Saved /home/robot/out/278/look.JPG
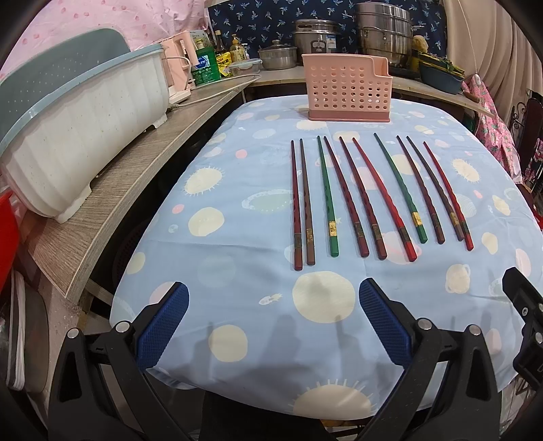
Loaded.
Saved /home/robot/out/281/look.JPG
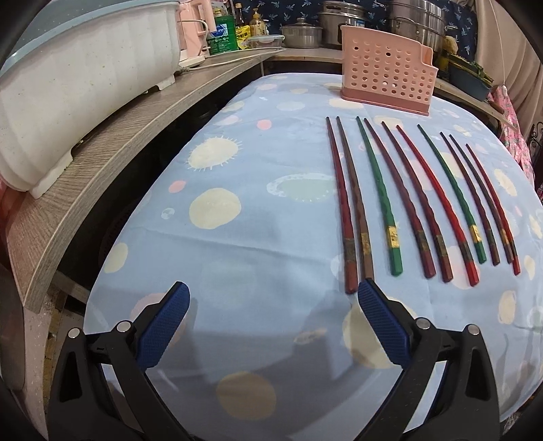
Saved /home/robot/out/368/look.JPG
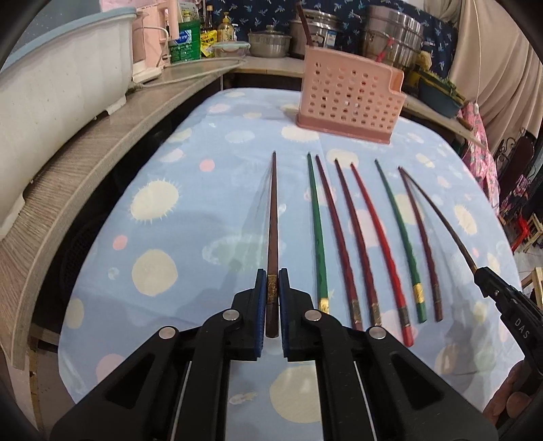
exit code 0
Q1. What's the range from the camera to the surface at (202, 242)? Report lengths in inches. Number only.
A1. 7.3

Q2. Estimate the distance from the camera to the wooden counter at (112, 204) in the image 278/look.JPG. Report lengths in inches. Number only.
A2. 8.1

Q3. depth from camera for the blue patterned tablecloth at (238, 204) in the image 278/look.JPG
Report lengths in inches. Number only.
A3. 10.2

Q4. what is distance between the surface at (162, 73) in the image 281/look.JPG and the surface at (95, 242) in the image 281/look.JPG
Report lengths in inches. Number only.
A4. 15.9

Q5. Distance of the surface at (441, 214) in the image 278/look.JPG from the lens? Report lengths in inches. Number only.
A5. 7.7

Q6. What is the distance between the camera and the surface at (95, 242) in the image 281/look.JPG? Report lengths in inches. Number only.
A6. 14.5

